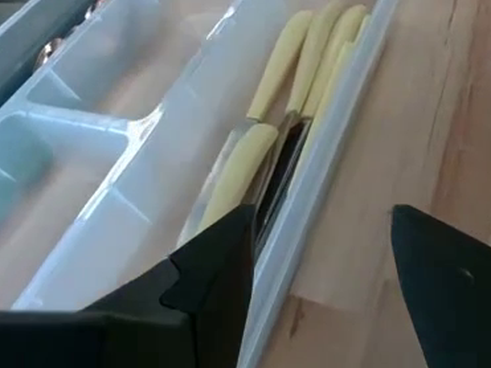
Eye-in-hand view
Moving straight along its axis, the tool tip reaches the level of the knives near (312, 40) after 22.4cm.
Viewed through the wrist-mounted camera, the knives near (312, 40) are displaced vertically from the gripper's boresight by 2.4cm up.
